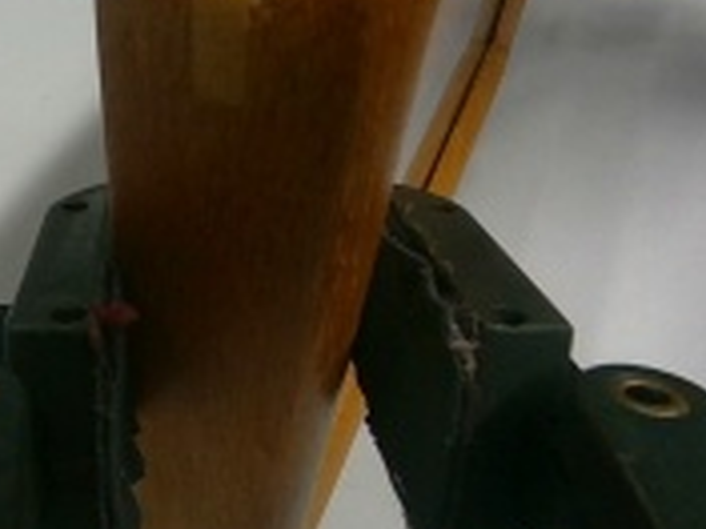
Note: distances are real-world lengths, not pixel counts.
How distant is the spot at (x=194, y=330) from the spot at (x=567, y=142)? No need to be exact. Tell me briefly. About 21 cm.
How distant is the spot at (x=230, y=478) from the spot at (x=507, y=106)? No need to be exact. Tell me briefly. About 21 cm.
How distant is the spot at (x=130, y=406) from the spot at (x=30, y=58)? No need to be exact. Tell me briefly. About 18 cm.
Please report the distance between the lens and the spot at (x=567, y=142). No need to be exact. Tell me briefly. Depth: 28 cm.
